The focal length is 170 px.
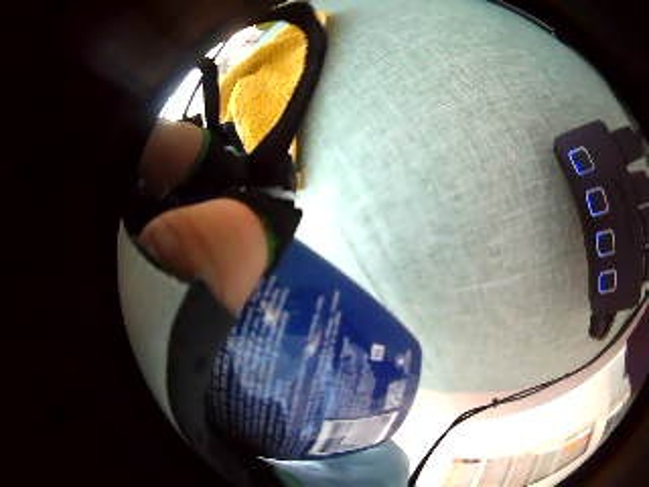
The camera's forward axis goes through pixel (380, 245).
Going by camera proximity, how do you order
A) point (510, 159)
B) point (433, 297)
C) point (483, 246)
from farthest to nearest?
point (433, 297)
point (483, 246)
point (510, 159)

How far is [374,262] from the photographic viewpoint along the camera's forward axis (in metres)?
0.14

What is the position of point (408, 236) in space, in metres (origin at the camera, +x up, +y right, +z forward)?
(0.006, 0.019, 0.111)

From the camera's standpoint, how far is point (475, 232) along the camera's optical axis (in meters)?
0.09

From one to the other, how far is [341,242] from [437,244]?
0.08 m

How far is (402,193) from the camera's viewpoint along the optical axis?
0.10 meters

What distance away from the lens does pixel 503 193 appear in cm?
7.1

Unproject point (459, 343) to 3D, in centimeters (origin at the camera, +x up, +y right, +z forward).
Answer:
(-9.4, 7.5, 12.9)

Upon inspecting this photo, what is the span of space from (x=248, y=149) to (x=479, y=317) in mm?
287

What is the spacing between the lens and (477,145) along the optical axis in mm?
67

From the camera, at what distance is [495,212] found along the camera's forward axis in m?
0.08

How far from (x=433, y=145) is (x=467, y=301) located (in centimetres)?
10.8

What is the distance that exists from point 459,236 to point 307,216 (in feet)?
0.45

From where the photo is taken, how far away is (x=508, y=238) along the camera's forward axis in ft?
0.26

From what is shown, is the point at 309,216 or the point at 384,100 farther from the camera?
the point at 309,216

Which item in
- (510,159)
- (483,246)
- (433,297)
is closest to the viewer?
(510,159)

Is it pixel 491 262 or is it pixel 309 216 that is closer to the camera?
pixel 491 262

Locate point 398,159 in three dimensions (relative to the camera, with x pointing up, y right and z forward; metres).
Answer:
(0.052, 0.011, 0.092)

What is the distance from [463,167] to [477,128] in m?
0.02

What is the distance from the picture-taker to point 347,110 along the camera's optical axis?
9.0cm

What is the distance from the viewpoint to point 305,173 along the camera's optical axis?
0.436ft

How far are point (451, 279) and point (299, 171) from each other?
6.29 inches

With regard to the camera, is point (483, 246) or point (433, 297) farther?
point (433, 297)
